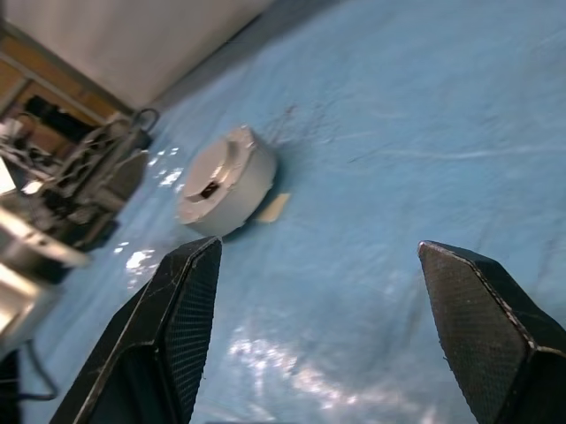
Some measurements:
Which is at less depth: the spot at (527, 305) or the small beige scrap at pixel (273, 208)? spot at (527, 305)
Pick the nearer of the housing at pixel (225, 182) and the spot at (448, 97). spot at (448, 97)
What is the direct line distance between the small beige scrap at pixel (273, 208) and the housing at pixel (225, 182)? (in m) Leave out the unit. 0.041
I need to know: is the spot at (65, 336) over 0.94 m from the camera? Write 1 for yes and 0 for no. 0
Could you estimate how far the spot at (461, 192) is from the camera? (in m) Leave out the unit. 0.158
